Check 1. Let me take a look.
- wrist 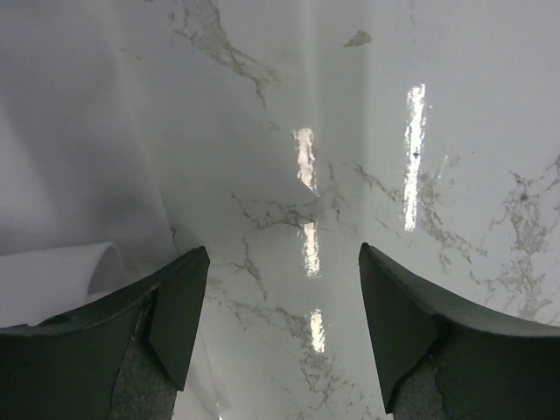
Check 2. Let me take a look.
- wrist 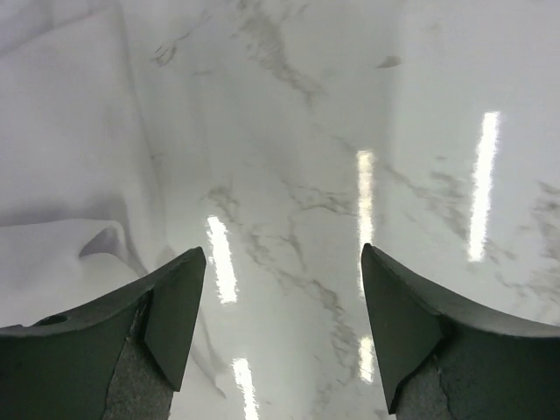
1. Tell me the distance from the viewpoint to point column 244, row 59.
16.6 centimetres.
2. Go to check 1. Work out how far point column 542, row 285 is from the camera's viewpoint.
24.9 centimetres.
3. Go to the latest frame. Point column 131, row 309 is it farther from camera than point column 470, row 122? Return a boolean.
False
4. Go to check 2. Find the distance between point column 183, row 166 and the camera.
18.0 centimetres.
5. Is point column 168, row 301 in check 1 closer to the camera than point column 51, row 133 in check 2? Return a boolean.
True
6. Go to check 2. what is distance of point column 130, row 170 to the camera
17.7 centimetres.
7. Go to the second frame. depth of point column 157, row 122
17.1 centimetres.
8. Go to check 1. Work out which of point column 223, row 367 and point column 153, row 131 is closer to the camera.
Point column 153, row 131.
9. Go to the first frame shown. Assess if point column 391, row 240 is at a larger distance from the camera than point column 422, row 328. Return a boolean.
True
